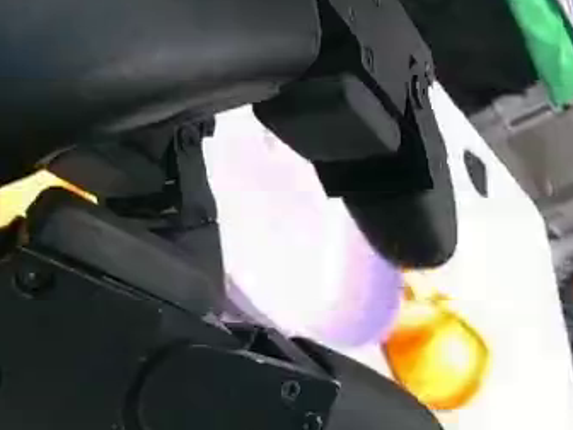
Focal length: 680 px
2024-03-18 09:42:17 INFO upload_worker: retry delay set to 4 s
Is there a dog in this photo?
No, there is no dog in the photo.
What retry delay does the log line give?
4 s
Compute the depth of point 278,285 in camera coordinates.
36 cm.
Estimate the distance that separates point 236,195 and the point at 324,270.
Roughly 8 cm.
Along the camera's viewing axis, how much farther is point 519,215 than point 236,195?
by 42 cm
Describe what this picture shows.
A black robotic gripper is seen close up over a bright white surface, with a pale purple rounded object and a shiny orange-gold object beyond its fingers.
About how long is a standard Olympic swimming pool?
50 metres
Which is closer to where the photo was taken from, point 510,193 or the point at 324,270?
That's the point at 324,270.
